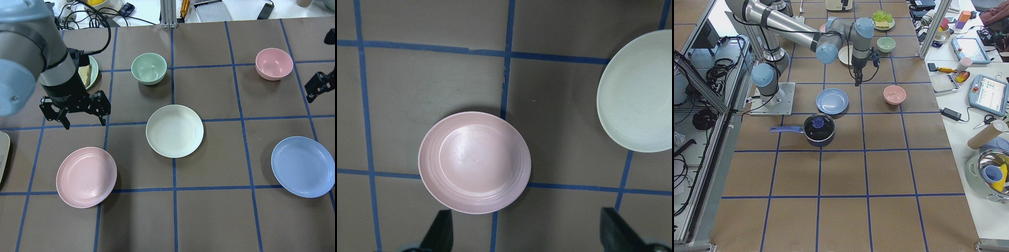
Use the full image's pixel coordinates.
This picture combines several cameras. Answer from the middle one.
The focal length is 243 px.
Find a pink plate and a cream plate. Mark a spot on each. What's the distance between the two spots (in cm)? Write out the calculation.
Pink plate: at (474, 163), depth: about 45.8 cm
Cream plate: at (637, 92), depth: about 41.3 cm
Gap in the image plane: about 31.2 cm
Depth gap = 45.8 - 41.3 = 4.5 cm
Distance = sqrt(gap in the image plane^2 + depth gap^2) = sqrt(31.2^2 + 4.5^2) = 31.5 cm
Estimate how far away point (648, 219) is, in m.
0.50
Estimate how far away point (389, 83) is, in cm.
41.5
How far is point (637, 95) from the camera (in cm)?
41.5
